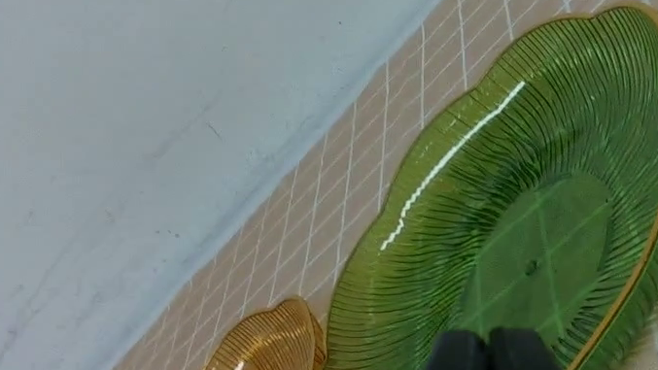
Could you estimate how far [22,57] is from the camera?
858 millimetres

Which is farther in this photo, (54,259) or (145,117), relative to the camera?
(54,259)

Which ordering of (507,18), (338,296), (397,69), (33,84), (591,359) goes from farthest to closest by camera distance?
(33,84)
(397,69)
(507,18)
(338,296)
(591,359)

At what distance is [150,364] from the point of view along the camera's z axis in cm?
93.9

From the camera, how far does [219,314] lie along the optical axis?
2.696ft

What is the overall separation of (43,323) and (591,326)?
33.51 inches

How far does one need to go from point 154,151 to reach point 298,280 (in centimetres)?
29.7

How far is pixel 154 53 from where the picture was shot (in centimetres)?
85.0

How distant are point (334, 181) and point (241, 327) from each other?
0.629 feet

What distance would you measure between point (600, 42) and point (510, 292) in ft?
0.423

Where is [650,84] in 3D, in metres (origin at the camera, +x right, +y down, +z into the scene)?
(0.144, -0.046, 0.381)

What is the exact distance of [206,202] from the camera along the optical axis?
95.7 centimetres

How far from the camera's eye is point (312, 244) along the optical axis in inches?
27.75

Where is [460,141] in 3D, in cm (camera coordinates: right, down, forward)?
(7.3, -2.4, 48.5)

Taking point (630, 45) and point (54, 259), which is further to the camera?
point (54, 259)

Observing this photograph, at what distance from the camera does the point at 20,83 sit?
87.5 centimetres

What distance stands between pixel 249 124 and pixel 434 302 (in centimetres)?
45.6

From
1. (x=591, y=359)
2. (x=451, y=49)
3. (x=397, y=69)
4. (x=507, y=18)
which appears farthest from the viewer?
(x=397, y=69)

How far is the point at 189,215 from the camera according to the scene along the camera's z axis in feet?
3.176

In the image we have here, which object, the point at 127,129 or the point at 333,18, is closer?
the point at 333,18

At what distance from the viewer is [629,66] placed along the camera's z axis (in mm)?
396

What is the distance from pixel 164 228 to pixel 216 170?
0.100 m

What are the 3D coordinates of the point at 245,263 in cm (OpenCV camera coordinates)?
(-7.6, 7.3, 84.3)
